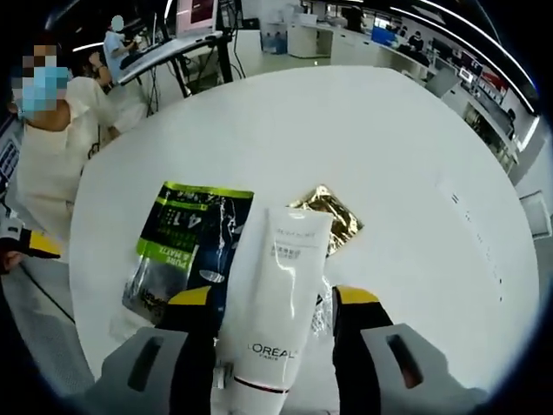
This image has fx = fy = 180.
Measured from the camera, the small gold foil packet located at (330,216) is 6.6 inches away.
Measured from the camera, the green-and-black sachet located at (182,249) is 6.3 inches away.
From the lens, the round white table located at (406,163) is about 8.6 inches away.
